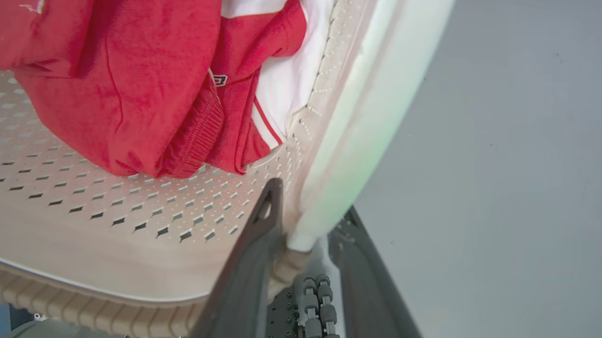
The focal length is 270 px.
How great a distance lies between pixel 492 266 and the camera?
43.4 centimetres

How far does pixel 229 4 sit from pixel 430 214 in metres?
0.396

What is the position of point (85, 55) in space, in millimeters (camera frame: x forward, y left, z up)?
(156, 130, 69)

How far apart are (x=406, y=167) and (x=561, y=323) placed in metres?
0.415

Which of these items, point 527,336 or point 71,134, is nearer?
point 71,134

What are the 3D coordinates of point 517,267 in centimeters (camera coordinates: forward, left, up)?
(43.5, -35.9, -16.4)

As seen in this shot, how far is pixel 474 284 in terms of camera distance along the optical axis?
1.432 ft

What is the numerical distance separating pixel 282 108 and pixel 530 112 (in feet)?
1.358

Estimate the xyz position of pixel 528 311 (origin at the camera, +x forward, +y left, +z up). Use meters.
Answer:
(0.448, -0.393, -0.246)

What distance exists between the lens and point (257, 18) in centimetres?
17.6

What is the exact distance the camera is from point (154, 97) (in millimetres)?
161

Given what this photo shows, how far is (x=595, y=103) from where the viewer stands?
0.399 m

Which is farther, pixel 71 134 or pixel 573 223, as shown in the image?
pixel 573 223

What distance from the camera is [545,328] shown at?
454 mm

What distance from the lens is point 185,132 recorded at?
0.173 m

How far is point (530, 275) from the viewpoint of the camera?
1.435 ft

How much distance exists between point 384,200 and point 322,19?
0.300 meters

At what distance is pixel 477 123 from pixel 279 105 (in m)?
0.345

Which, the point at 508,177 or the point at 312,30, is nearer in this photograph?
the point at 312,30

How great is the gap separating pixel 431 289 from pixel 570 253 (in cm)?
24.5

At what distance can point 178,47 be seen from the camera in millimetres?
158
